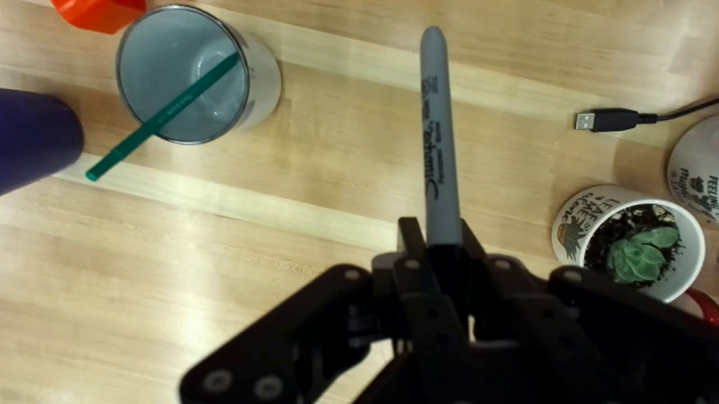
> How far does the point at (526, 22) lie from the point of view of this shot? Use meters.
It's roughly 0.297 meters from the lens.
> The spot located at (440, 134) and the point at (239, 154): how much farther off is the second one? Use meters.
Roughly 0.167 meters.
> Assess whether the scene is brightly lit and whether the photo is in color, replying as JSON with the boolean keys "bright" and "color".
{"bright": true, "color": true}
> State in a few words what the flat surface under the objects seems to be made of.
Light-colored wood
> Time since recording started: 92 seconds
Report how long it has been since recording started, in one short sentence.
It has been 92 seconds since recording started.
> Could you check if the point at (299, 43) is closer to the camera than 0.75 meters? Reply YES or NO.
YES
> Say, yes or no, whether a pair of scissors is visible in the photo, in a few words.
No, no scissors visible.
